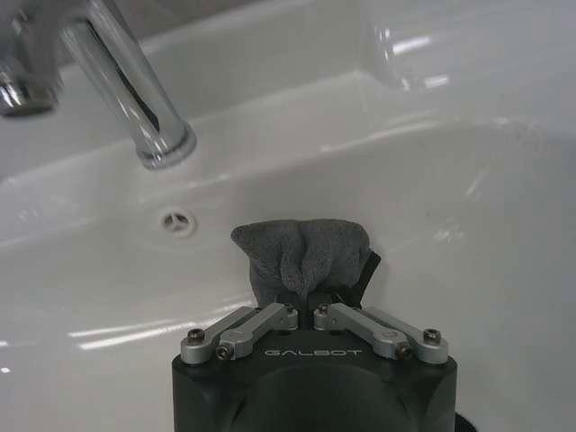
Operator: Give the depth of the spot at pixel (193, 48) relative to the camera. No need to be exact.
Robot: 261mm
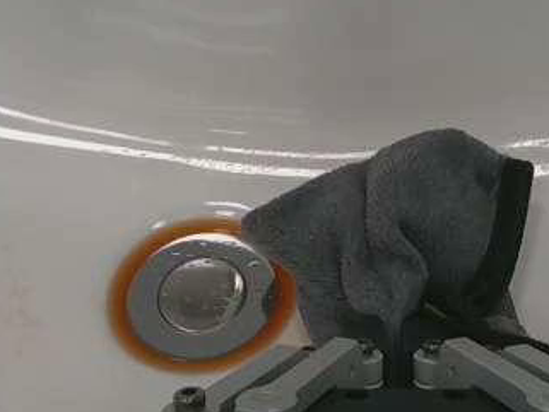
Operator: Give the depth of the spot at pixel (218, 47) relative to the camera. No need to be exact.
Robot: 275mm
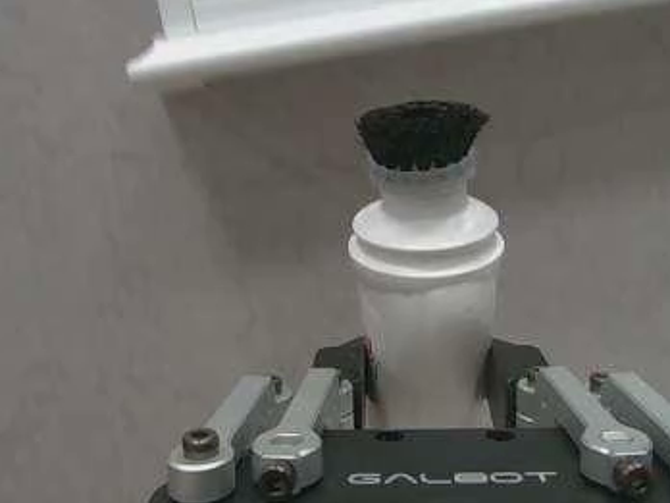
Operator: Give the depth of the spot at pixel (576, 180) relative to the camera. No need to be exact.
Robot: 532mm
